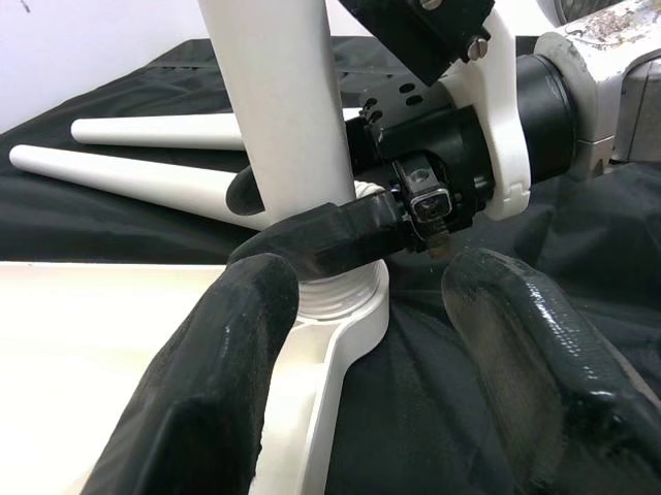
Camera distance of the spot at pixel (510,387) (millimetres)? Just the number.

71

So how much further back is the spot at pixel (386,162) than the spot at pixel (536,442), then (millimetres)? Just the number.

84

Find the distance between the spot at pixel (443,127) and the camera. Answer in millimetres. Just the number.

139

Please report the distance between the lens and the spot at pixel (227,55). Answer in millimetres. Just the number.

131

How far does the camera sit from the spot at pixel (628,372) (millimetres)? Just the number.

57

